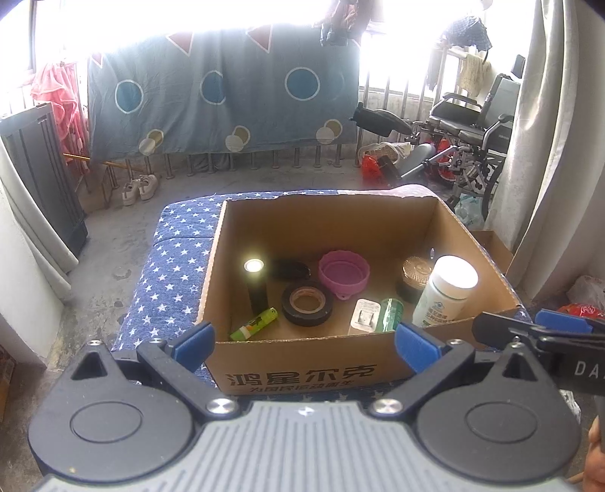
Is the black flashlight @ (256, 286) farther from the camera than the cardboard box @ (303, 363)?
yep
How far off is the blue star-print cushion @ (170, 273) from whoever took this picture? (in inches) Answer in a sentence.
The range from the camera to the blue star-print cushion @ (170, 273) is 16.1 in.
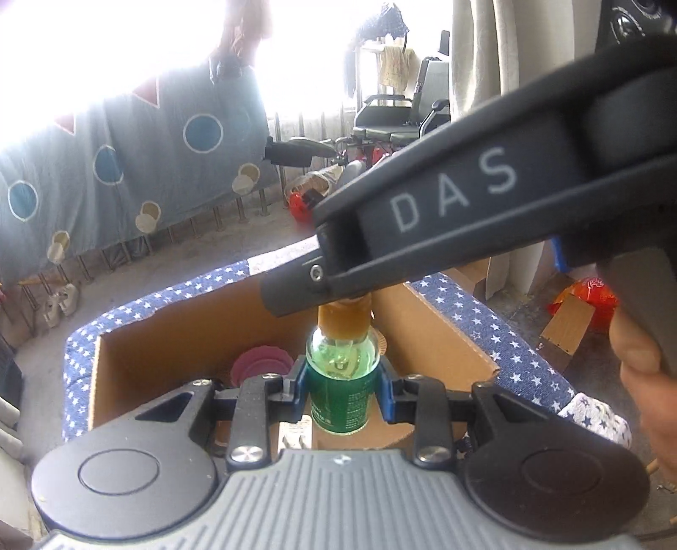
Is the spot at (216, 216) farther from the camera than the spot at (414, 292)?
yep
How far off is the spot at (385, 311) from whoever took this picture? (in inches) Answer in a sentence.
The range from the camera to the spot at (385, 311) is 14.3 in.
